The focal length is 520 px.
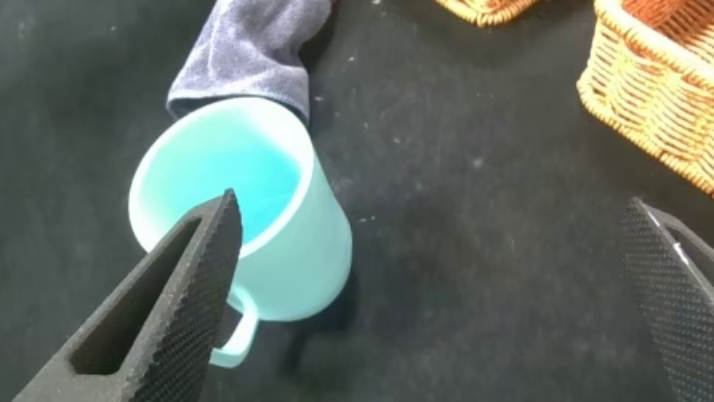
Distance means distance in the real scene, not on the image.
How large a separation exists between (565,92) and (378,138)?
0.377 feet

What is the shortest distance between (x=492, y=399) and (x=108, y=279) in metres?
0.24

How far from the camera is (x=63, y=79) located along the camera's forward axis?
429mm

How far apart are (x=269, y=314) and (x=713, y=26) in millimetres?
303

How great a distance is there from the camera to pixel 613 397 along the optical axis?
0.710 feet

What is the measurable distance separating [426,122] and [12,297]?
28.1cm

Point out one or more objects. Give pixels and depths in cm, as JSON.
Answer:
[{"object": "blue mug", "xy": [258, 210], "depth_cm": 27.8}, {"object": "cloth", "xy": [258, 34], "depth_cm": 34.2}]

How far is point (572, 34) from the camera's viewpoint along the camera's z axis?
1.066 ft

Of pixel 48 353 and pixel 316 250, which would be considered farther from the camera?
pixel 48 353

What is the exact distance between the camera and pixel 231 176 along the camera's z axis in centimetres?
25.9

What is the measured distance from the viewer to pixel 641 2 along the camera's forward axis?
0.28 metres

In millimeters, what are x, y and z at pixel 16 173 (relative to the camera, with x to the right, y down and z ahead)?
(-243, -19, 389)

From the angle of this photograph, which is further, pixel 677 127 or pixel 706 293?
pixel 677 127

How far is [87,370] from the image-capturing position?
0.08 m

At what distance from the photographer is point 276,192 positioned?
0.27 m

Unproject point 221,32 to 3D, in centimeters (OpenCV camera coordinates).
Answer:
(-8.2, -10.3, 33.3)

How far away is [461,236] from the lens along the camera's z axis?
277mm

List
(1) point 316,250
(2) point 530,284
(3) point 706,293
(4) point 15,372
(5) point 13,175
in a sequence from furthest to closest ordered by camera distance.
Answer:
(5) point 13,175 → (4) point 15,372 → (2) point 530,284 → (1) point 316,250 → (3) point 706,293
